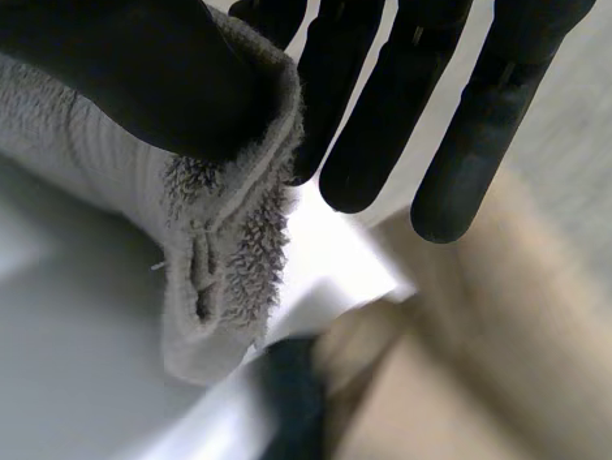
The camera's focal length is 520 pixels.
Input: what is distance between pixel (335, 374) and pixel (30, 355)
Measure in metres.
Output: They're about 0.121 metres apart.
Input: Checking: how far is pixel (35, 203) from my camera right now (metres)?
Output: 0.233 metres, roughly.
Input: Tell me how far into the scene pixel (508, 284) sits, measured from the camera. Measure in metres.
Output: The camera is 0.182 metres from pixel (508, 284).
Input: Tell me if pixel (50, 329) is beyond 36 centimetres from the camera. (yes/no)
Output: No.
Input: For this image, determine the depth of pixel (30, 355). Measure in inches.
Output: Looks like 7.3 inches.
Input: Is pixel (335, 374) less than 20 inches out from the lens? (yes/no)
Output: Yes.
